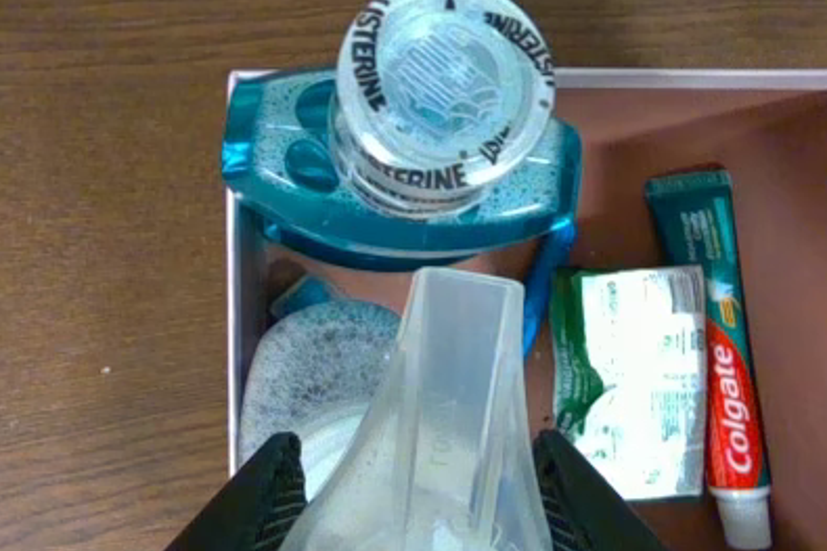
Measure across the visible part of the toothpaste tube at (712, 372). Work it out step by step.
Actual size ≈ 14.9 cm
Endpoints: (685, 171), (736, 547)
Size in the image = √((736 - 685)² + (547 - 171)²) = 379 px
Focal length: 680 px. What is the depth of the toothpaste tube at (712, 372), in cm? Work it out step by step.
Depth = focal length × actual size / size in the image = 680 × 14.9 / 379 = 26.7 cm
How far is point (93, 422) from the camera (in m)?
0.248
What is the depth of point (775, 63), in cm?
30.2
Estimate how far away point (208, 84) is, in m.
0.269
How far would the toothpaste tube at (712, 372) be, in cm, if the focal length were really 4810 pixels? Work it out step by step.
Depth = focal length × actual size / size in the image = 4810 × 14.9 / 379 = 189.1 cm
